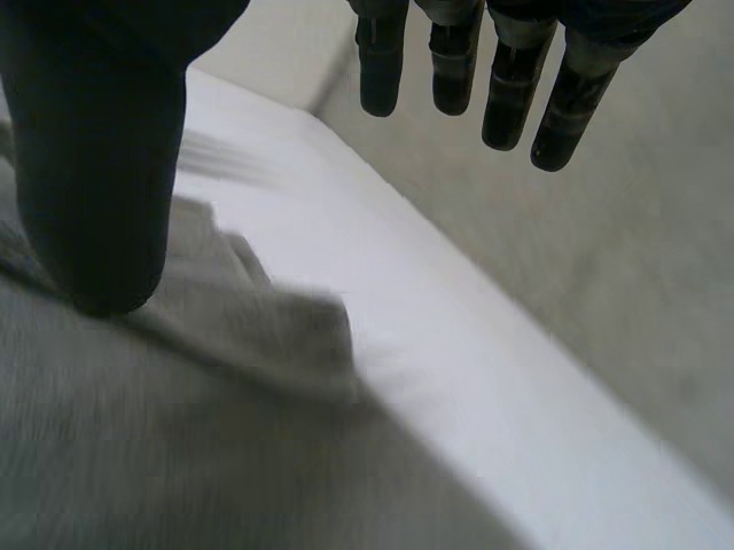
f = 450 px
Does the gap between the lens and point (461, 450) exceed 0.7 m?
No
